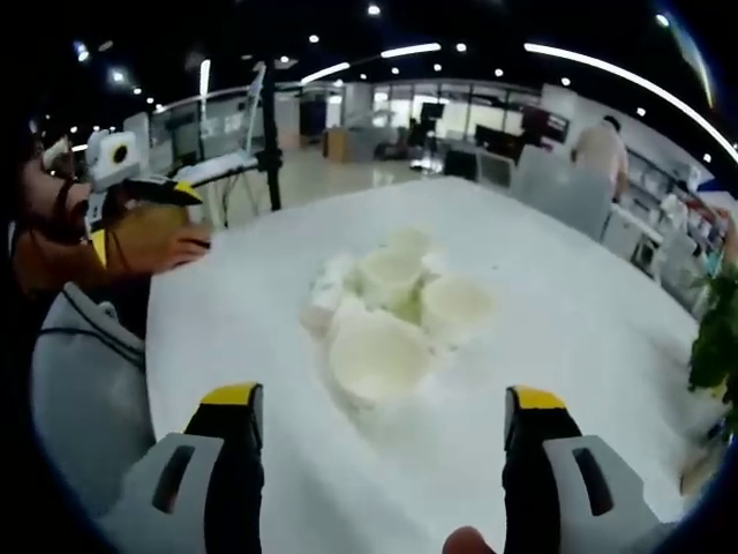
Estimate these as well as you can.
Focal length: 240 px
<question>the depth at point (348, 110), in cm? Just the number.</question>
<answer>470.0</answer>
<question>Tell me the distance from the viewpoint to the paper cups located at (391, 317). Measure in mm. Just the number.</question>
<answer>241</answer>
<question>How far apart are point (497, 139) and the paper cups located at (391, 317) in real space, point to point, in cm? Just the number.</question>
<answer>488.9</answer>
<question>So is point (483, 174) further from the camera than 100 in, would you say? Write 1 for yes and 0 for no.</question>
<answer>0</answer>
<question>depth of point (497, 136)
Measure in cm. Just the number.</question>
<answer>364.5</answer>
